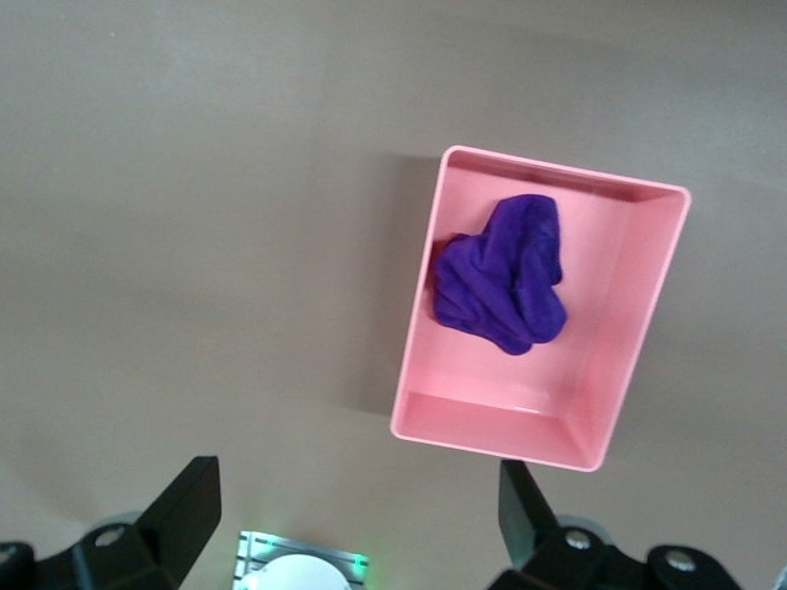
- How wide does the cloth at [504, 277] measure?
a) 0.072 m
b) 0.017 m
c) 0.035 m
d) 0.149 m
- d
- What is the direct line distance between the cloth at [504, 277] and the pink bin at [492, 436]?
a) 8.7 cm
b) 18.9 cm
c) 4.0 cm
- b
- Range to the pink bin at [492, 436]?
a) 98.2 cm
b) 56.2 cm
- b
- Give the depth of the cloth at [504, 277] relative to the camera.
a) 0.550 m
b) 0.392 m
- a
